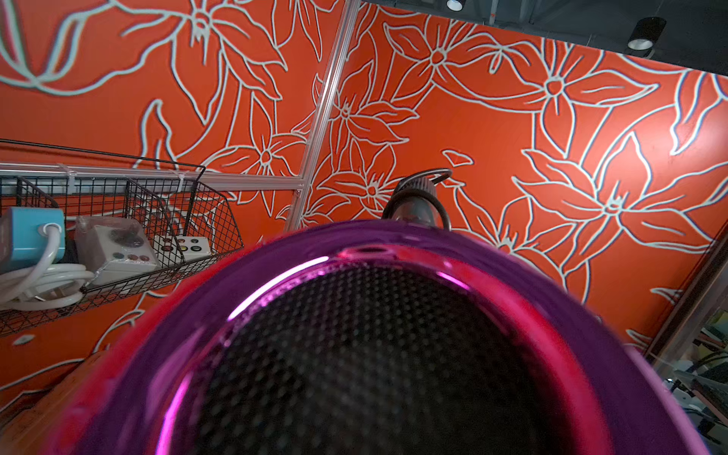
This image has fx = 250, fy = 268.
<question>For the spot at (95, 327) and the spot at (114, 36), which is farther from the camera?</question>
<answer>the spot at (95, 327)</answer>
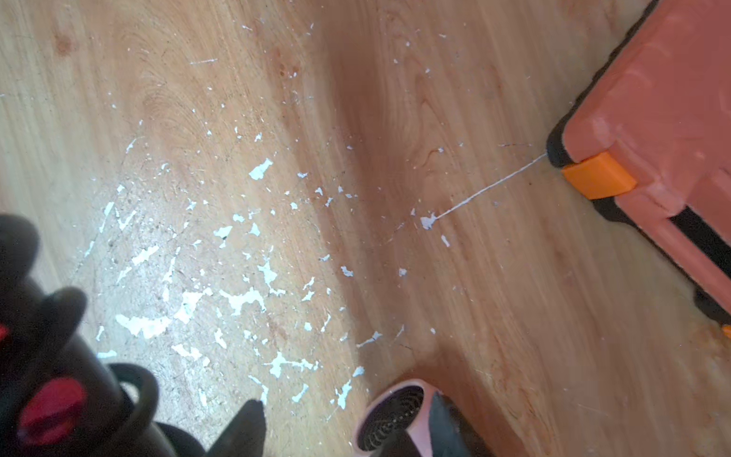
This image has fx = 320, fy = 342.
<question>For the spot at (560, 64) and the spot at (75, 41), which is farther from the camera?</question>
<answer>the spot at (560, 64)</answer>
